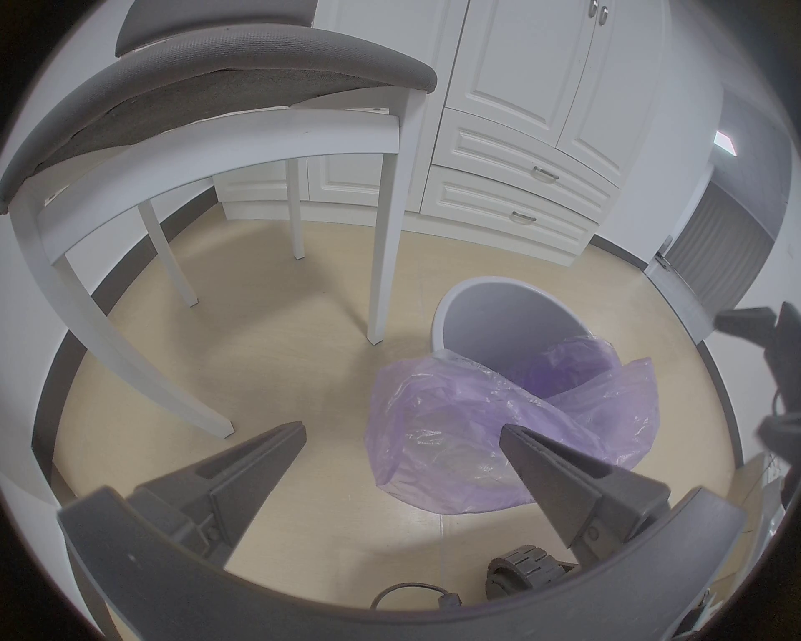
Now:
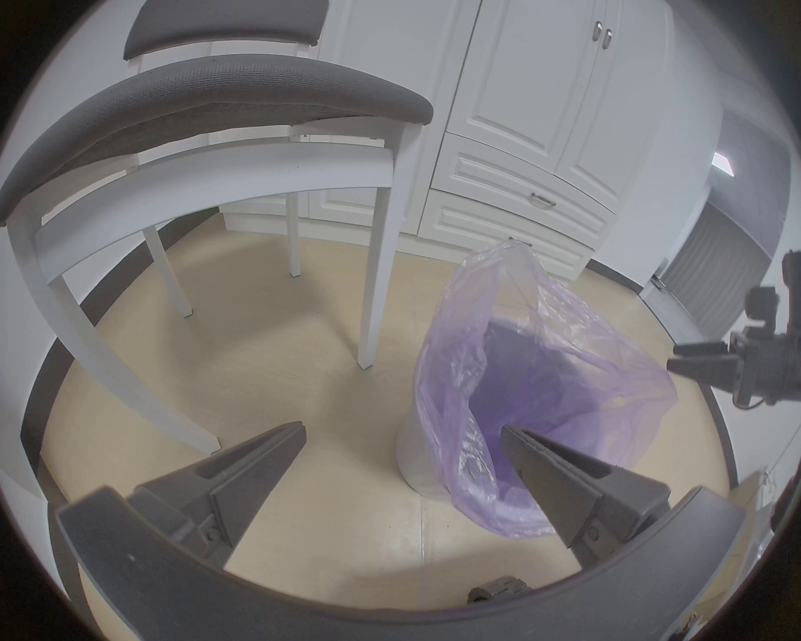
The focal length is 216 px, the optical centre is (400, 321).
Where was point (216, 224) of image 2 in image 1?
[216, 214]
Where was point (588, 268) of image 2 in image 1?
[592, 244]
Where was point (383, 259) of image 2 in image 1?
[391, 228]
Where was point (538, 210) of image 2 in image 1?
[541, 184]
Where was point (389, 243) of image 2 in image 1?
[397, 212]
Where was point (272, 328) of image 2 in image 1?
[280, 310]
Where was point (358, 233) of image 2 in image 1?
[361, 213]
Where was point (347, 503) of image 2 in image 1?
[363, 478]
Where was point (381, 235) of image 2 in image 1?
[389, 204]
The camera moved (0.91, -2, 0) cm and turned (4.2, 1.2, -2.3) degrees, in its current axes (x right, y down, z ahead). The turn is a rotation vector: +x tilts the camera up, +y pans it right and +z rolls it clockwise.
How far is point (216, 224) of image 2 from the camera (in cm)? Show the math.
Match in image 1: (216, 214)
Lens distortion: too large to triangulate
Estimated depth ≈ 74.7 cm
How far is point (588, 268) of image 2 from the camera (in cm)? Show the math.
Match in image 1: (592, 244)
Lens distortion: too large to triangulate
Estimated depth ≈ 140.0 cm
